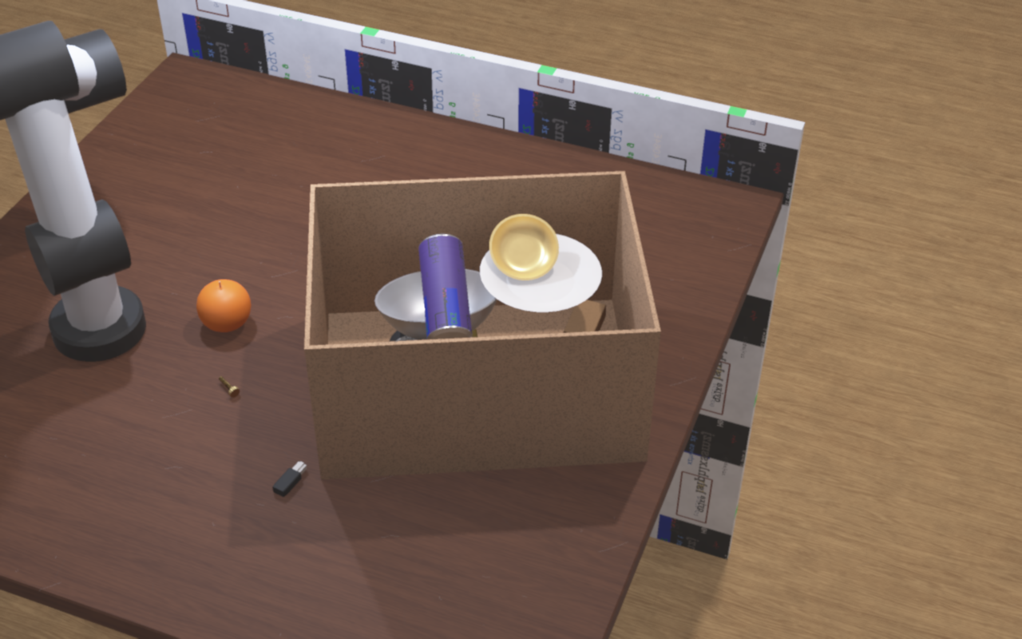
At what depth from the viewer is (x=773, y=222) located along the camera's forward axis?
7.002ft

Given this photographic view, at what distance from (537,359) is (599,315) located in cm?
23.1

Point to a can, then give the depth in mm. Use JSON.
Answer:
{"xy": [445, 287], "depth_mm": 1683}

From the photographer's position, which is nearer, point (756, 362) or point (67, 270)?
point (67, 270)

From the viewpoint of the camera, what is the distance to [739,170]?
7.137 feet

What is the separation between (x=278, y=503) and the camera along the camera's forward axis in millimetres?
1725

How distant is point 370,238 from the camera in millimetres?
1882

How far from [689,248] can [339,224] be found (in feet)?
1.719

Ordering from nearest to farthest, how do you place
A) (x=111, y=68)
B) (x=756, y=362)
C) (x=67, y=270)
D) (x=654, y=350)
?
1. (x=654, y=350)
2. (x=67, y=270)
3. (x=111, y=68)
4. (x=756, y=362)

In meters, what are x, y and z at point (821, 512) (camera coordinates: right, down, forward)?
(0.617, 0.382, 2.860)

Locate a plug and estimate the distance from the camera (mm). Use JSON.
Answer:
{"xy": [289, 479], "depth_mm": 1737}

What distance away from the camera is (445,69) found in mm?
2258

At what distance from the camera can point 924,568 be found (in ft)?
9.055

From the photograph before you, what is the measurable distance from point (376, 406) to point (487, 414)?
0.131 m

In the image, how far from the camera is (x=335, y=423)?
5.539 feet

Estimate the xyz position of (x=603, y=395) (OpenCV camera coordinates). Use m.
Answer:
(0.108, 0.089, 1.692)

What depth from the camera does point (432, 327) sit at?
5.467 ft

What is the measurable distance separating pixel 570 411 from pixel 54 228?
678 millimetres

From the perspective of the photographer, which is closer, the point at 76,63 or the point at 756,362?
the point at 76,63
